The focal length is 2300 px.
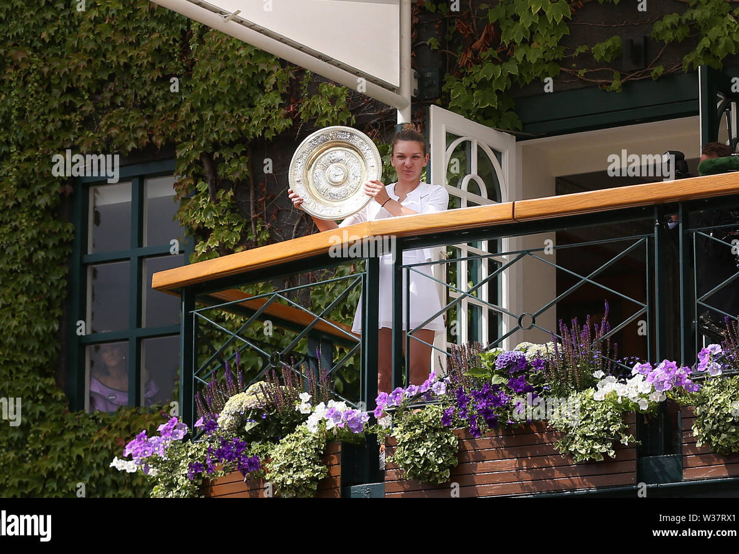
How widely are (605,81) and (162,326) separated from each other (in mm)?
3680

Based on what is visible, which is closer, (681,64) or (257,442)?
(257,442)

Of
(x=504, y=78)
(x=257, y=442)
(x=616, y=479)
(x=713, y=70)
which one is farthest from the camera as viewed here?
(x=504, y=78)

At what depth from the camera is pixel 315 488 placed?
8.09 meters

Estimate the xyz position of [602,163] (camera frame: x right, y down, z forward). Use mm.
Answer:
(1549, -754, 15294)

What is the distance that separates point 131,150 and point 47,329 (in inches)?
54.4

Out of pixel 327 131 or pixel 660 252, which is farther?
pixel 327 131

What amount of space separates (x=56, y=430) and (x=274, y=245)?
735 cm

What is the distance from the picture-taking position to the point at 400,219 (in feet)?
26.9

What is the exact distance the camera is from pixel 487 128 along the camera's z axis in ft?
45.4

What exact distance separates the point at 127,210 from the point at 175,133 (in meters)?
1.04

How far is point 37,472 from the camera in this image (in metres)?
15.5

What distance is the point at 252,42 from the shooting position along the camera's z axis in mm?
12053

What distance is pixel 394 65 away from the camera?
13.6 m

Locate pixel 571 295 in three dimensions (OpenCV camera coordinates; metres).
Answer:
(1.81, 0.16, 20.66)

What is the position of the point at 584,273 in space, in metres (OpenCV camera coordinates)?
(2.02, -0.03, 21.65)

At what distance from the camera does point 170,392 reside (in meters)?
15.5

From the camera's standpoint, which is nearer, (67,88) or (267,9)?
(267,9)

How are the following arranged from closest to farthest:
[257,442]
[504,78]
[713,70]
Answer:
[257,442]
[713,70]
[504,78]

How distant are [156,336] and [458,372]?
26.2ft

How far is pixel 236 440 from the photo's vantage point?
8616 mm

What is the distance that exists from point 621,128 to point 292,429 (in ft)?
19.4

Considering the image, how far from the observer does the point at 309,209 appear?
9.62m
